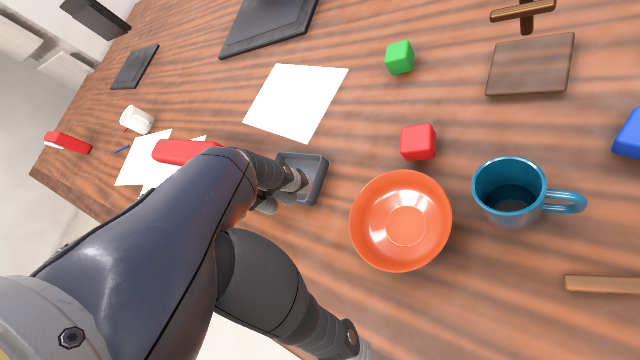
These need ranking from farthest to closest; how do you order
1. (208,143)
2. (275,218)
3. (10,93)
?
(10,93), (275,218), (208,143)

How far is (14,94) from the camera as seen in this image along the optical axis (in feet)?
10.075

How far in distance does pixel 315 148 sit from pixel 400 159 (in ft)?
0.650

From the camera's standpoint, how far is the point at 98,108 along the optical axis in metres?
1.812

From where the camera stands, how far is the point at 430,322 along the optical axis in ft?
1.283

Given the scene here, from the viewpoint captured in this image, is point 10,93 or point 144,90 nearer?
point 144,90

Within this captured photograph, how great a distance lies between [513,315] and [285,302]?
0.362 metres

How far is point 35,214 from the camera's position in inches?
130.09

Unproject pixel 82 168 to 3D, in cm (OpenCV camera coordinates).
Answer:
(-123.9, -6.0, 152.4)

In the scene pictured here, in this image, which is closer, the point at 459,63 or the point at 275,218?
the point at 459,63

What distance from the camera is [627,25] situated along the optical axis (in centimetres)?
39.5

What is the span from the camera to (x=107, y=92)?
1839 mm

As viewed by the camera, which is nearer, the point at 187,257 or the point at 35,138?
the point at 187,257

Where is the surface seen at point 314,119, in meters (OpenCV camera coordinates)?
(-0.013, -0.138, 0.665)

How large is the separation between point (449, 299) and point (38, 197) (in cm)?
445.0

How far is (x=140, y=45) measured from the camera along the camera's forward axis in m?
1.825

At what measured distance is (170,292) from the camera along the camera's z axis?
0.232ft

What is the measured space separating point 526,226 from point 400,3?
1.802 ft

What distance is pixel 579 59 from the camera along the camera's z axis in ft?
1.350

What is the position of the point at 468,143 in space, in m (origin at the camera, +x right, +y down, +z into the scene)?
(0.231, -0.057, 0.454)

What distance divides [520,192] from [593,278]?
0.118 metres

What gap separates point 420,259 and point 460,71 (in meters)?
0.333

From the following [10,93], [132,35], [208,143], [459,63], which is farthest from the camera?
[10,93]
